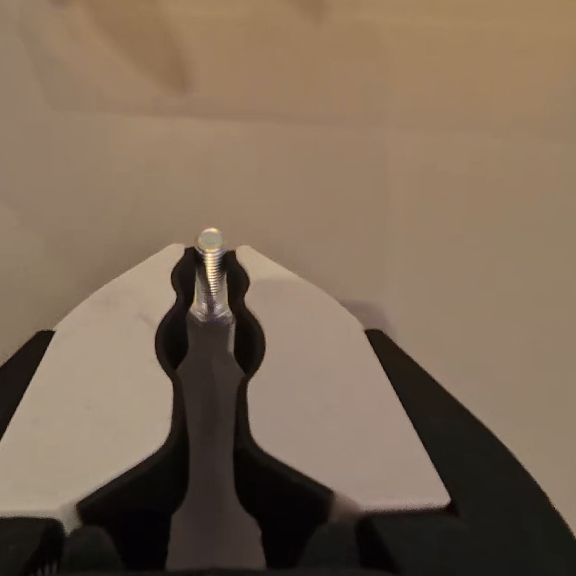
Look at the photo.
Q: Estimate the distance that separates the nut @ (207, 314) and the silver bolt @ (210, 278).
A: Roughly 1.9 centimetres
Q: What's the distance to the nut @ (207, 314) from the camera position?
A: Roughly 15.2 centimetres
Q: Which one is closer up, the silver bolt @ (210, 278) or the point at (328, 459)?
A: The point at (328, 459)
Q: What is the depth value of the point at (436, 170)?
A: Roughly 19.4 centimetres
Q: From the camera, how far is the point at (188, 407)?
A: Roughly 15.5 centimetres
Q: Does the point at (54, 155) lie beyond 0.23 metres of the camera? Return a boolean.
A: False
